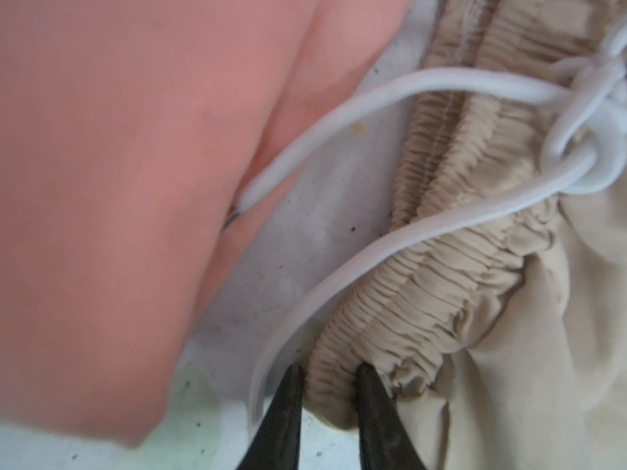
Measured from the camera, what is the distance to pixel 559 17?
6.7cm

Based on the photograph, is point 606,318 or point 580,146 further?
point 606,318

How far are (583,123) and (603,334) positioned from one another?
69 mm

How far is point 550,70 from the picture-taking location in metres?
0.069

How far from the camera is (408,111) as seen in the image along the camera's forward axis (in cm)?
8.6

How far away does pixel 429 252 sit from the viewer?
3.19 inches

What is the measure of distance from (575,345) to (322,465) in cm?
10.0

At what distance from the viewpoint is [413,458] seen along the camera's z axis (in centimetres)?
6.0

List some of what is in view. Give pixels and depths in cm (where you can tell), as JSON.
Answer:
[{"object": "white drawstring", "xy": [374, 95]}, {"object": "gathered waistband", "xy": [441, 257], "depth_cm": 8.0}]

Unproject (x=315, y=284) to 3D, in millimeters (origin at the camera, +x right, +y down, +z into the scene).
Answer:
(1, 15, 93)

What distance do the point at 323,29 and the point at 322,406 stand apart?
0.325ft

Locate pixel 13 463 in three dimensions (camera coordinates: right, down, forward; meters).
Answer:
(-0.078, 0.056, 0.083)

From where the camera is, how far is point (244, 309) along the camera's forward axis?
0.089m

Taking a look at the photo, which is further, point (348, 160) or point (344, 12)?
point (348, 160)

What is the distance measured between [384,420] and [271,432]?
0.089 ft

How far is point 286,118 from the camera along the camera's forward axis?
2.72 inches

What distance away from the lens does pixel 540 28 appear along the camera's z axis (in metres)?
0.068

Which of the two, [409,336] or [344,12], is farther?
[409,336]
